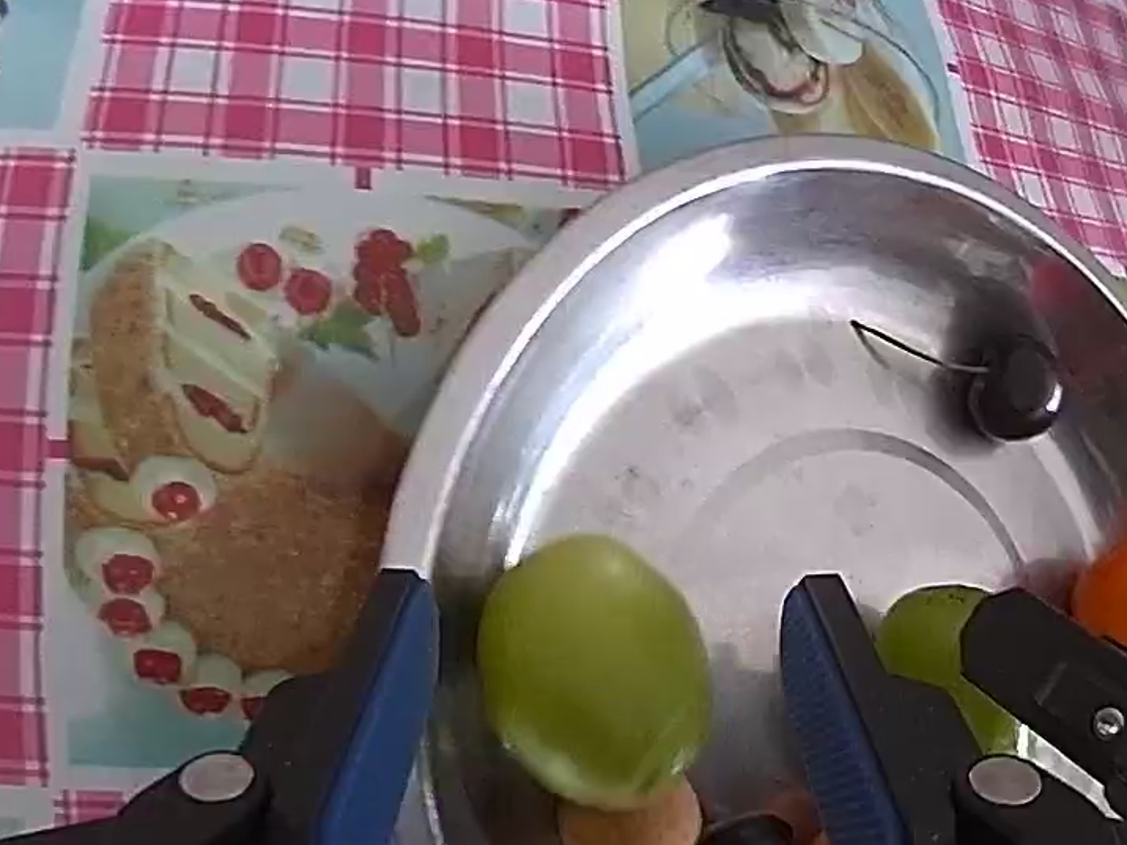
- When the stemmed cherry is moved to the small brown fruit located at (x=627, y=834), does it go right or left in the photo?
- left
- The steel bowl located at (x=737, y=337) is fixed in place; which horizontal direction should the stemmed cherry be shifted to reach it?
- left
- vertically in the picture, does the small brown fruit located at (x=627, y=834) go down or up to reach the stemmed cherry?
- up
